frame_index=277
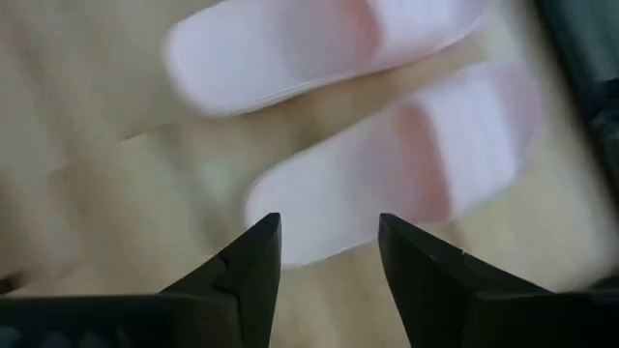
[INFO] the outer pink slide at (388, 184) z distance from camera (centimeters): 26.3
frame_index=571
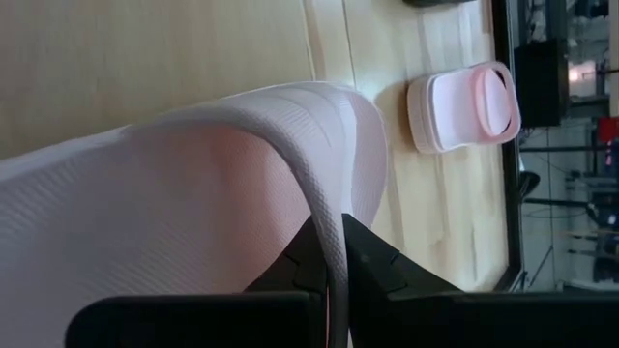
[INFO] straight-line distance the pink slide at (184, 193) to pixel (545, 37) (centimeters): 342.7
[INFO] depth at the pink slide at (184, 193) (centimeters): 14.3
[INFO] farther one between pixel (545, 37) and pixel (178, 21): pixel (545, 37)
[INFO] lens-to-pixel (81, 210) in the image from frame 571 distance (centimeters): 12.3
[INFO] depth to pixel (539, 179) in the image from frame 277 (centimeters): 28.0
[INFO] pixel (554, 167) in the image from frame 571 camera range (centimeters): 307.5
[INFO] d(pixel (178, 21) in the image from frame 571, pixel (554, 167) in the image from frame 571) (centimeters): 383.7
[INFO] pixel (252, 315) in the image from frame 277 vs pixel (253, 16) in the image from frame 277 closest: pixel (252, 315) in the image from frame 277
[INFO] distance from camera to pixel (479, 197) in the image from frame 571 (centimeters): 45.0
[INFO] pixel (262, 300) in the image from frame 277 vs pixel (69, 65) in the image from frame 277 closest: pixel (262, 300) in the image from frame 277
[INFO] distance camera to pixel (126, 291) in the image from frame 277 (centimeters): 23.6
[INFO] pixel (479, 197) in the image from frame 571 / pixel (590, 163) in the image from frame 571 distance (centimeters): 346.2
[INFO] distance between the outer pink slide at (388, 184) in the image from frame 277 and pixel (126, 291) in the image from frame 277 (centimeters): 22.1
